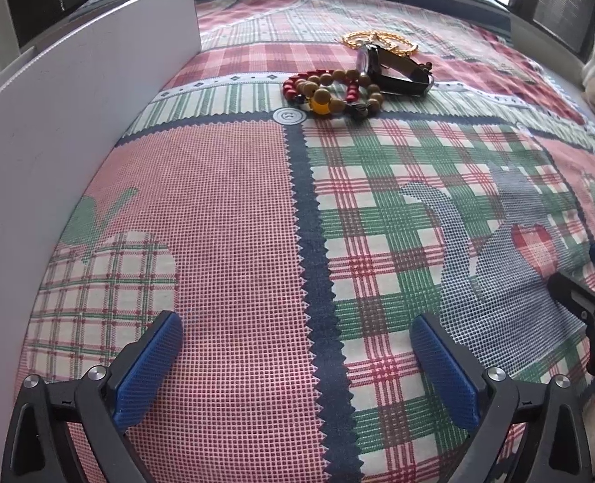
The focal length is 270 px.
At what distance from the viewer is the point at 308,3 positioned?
0.375 m

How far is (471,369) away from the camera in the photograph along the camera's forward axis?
0.066 meters

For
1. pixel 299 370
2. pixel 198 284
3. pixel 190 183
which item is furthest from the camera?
pixel 190 183

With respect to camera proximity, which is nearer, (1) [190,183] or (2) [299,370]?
(2) [299,370]

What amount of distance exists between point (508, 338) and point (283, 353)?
107mm

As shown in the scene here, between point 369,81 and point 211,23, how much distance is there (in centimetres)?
33.0

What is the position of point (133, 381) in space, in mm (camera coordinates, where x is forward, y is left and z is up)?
(64, 49, -43)

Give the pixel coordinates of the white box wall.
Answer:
[61,143]

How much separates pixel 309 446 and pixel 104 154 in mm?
217

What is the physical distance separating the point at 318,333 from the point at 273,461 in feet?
0.180

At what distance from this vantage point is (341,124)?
179mm

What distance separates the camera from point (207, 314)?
0.355 feet

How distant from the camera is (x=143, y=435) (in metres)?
0.077

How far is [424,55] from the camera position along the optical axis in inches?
10.59

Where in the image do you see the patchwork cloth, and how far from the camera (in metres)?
[230, 219], 0.135 metres

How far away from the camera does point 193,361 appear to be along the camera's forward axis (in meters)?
0.097

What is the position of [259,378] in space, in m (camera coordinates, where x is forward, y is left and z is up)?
(0.094, 0.014, -0.052)

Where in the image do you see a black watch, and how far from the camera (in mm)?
(395, 70), 232 mm

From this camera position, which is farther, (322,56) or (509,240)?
(322,56)

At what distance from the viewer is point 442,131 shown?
180 mm
